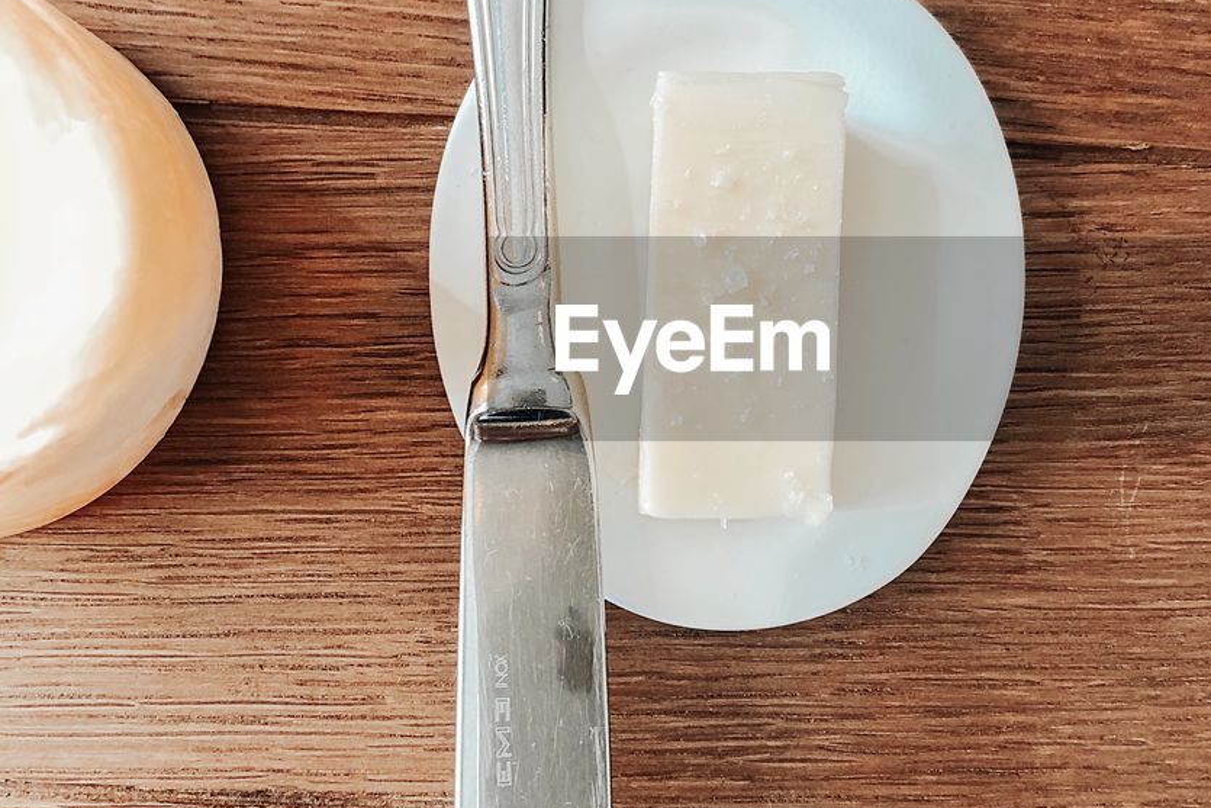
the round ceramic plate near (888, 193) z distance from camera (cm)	23
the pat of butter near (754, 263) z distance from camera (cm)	22
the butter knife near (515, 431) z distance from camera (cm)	22
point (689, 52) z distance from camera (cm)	23
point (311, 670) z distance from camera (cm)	23
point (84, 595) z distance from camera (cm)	23
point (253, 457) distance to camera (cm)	23
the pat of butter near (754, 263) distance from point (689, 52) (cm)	3
